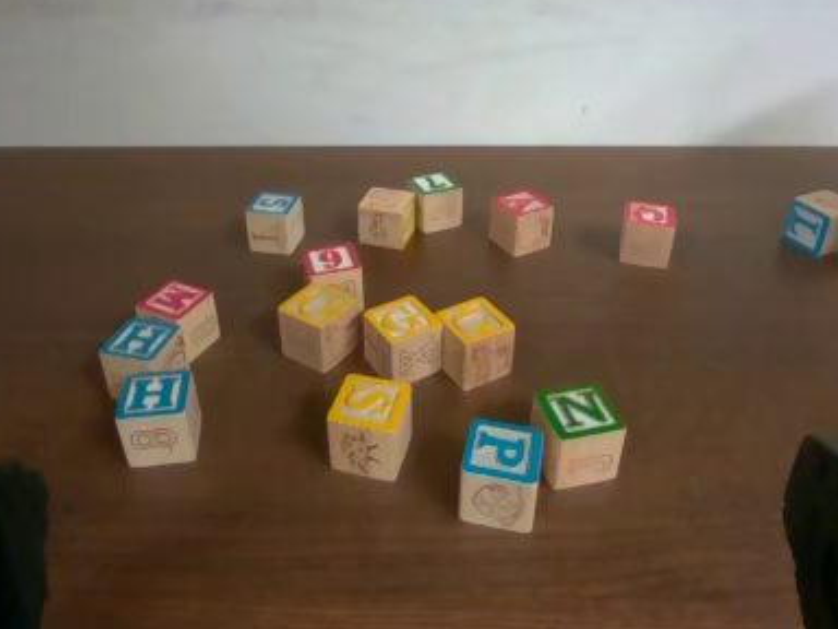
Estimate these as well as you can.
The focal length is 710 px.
<question>Does nudging the blue-faced cube at pixel (x=158, y=402) toward the right edge of the picture mean closing in on the stray cube at pixel (x=503, y=466) sideways?</question>
<answer>yes</answer>
<question>Suppose the stray cube at pixel (x=503, y=466) slid a tiny bit left within the picture. Would its on-screen distance from the blue-faced cube at pixel (x=158, y=402) grow?</question>
<answer>no</answer>
